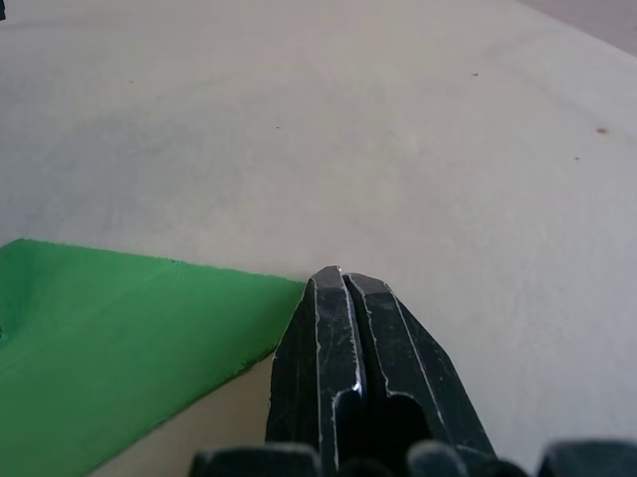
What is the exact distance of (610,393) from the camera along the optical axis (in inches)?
3.46

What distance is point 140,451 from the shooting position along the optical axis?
0.078 m

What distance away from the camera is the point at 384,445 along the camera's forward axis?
60mm

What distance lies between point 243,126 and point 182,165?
28 mm

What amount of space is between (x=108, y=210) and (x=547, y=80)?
18.3 centimetres

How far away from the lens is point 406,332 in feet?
0.225

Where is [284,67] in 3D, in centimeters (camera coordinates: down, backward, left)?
(-7.6, -17.3, 1.5)

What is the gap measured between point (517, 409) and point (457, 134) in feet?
0.322

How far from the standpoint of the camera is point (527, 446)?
0.081m

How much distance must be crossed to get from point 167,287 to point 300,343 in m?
0.049

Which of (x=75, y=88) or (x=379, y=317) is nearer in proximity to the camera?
(x=379, y=317)

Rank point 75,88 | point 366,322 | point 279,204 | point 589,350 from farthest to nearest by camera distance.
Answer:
point 75,88 > point 279,204 > point 589,350 > point 366,322

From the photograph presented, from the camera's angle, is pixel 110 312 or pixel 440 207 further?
pixel 440 207

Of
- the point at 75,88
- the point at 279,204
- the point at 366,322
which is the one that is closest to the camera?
the point at 366,322

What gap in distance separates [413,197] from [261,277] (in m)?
0.056

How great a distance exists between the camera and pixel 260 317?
9.7 centimetres

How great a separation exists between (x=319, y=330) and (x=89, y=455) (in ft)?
0.182

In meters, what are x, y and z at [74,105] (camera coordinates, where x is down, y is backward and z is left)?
(-0.052, -0.154, 0.098)

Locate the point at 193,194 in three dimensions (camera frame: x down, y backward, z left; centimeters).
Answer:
(-1.3, -12.5, 4.0)

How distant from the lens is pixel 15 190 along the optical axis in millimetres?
125

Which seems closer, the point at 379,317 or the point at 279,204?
the point at 379,317

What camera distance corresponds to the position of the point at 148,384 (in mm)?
86

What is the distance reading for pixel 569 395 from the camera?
0.087 m
